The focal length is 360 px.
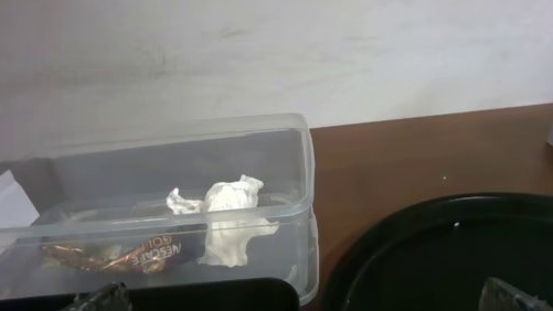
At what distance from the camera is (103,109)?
0.618m

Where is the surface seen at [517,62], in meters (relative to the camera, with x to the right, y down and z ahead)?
(0.423, -0.165, 0.599)

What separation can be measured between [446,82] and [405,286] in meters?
0.436

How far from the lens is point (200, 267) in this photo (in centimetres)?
28.8

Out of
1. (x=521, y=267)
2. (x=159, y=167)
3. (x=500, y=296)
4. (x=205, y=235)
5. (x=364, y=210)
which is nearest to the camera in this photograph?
(x=500, y=296)

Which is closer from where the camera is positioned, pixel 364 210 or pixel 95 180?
pixel 364 210

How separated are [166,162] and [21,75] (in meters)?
0.319

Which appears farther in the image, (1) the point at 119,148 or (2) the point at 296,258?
(1) the point at 119,148

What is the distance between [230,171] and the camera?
44.7cm

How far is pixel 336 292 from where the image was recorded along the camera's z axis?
11.48 inches

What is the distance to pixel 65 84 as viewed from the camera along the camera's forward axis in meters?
0.596

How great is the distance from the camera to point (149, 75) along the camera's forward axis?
59.5 cm

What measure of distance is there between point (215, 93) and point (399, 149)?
0.310 m

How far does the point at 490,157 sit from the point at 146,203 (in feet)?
1.558

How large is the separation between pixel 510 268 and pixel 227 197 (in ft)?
0.914

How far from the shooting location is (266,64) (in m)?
0.592

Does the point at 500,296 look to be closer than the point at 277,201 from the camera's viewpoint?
Yes

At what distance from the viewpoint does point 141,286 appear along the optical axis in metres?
0.298

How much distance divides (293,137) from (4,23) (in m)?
0.463

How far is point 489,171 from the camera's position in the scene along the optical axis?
0.454 metres

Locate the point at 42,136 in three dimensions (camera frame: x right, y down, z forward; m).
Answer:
(-0.389, -0.031, 0.633)

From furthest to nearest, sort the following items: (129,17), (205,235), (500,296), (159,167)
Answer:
(129,17) → (159,167) → (205,235) → (500,296)

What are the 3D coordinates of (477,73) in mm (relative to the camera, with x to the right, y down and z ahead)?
(353, -145, 606)
